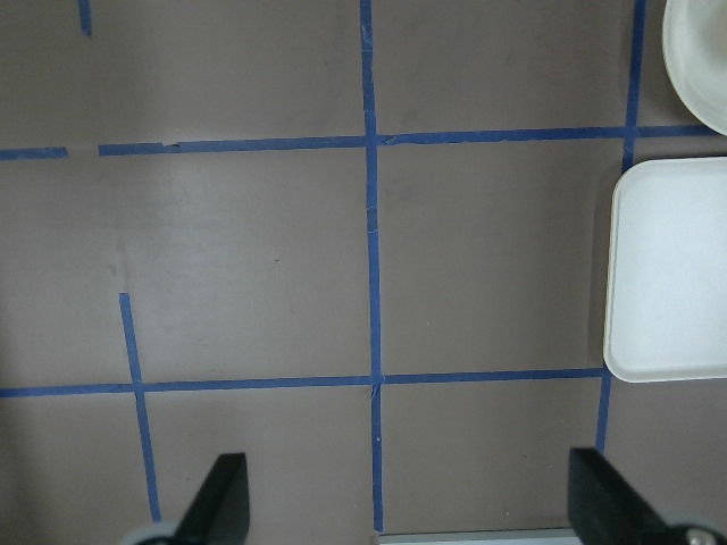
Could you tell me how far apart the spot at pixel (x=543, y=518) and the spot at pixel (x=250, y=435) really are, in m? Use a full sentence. The straight-line distance between the spot at pixel (x=543, y=518) and the spot at pixel (x=250, y=435) is 0.336 m.
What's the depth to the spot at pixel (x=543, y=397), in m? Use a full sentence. The distance from the camera to the spot at pixel (x=543, y=397) comes out to 0.545 m.
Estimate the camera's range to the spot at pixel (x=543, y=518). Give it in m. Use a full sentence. The distance from the camera to the spot at pixel (x=543, y=518) is 0.585 m.
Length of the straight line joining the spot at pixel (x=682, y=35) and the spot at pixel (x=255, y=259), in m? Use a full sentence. Measured in 3D, the distance from the spot at pixel (x=682, y=35) to the spot at pixel (x=255, y=259) is 0.426 m.
